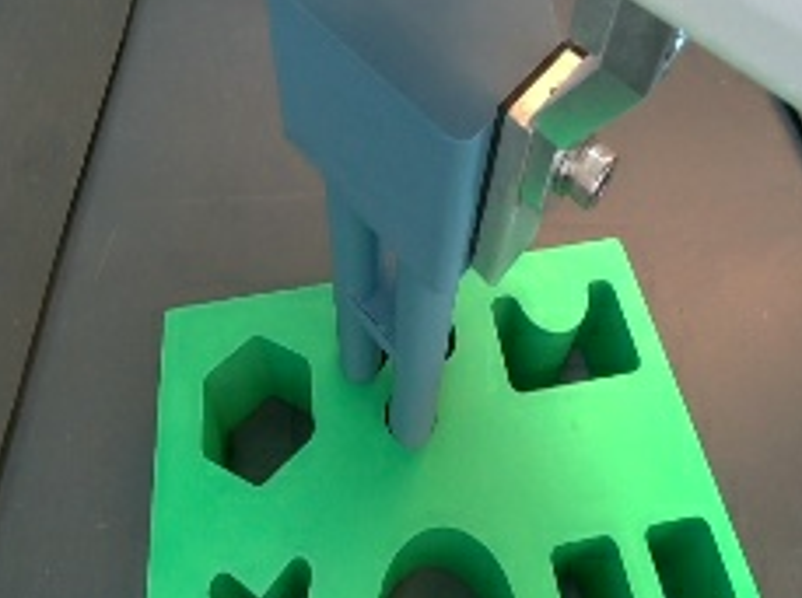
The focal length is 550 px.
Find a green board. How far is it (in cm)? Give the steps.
Pixel: (562, 459)
Endpoints: (159, 470), (709, 470)
Size in the image = 709 - 159 = 550 px
Physical size ≈ 23.0 cm
Depth = focal length · physical size / size in the image = 550 · 23.0 / 550 = 23.0 cm
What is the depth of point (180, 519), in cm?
22.0
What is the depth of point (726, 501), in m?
0.270
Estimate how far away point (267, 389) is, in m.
0.286
